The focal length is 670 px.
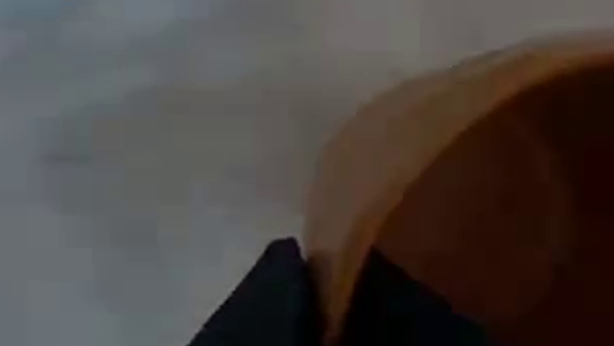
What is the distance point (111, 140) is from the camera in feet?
0.670

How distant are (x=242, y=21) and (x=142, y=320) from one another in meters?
0.100

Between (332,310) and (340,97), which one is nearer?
(332,310)

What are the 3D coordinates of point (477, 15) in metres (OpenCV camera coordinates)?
(0.054, -0.050, 0.214)

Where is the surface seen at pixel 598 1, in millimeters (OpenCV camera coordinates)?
(93, -55, 218)

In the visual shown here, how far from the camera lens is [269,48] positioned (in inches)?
8.17

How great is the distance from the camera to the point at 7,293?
0.205m

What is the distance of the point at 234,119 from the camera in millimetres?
208

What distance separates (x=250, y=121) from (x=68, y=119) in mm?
57

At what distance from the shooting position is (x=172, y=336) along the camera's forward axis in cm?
21.2

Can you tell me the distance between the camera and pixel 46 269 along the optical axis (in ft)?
0.674

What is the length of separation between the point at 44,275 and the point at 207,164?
2.48 inches

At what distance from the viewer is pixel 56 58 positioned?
0.657 ft

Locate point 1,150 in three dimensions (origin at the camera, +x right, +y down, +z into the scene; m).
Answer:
(-0.096, -0.007, 0.201)

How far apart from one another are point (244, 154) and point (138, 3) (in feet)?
0.189

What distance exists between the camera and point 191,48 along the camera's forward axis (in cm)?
20.5

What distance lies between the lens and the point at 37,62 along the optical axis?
20.0 cm

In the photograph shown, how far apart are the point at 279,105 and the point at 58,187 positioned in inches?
2.92

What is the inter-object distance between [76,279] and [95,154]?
0.040m

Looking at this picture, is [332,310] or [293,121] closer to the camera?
[332,310]

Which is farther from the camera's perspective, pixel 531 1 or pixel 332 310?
pixel 531 1
